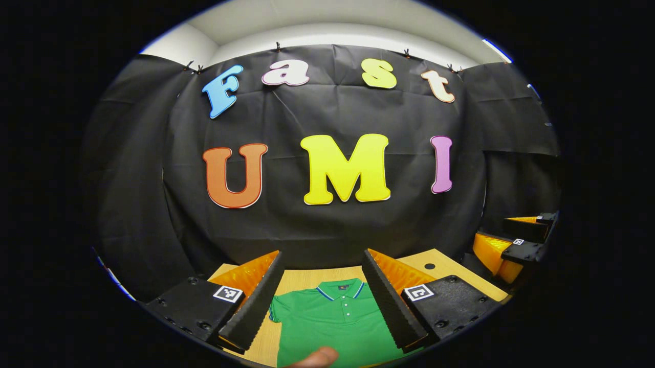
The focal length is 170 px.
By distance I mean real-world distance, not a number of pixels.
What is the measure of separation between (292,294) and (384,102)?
980 mm

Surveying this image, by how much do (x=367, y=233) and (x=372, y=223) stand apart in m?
0.052

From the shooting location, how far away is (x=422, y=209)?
60.6 centimetres

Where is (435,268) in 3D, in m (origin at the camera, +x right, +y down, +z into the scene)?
(0.456, 0.387, 0.488)

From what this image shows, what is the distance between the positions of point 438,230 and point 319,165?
628mm

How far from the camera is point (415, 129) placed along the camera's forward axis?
617mm

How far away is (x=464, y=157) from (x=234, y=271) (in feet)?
2.989

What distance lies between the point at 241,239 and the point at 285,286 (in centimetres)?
29.0

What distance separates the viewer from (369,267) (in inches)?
4.68

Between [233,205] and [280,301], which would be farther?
[233,205]

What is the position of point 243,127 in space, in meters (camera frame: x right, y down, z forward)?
(-0.363, -0.295, 0.613)

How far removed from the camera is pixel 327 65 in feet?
2.014

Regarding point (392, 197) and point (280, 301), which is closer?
point (280, 301)

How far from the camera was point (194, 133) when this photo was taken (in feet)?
1.825

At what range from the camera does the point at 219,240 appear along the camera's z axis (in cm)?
58.8

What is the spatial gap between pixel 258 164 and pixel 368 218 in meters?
0.506

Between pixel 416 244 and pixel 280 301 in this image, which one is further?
pixel 416 244

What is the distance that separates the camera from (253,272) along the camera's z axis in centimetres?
9.6

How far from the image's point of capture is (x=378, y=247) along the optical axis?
2.068 feet

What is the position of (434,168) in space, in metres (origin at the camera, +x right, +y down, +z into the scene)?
(0.476, -0.087, 0.599)

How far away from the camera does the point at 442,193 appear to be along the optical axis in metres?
0.599
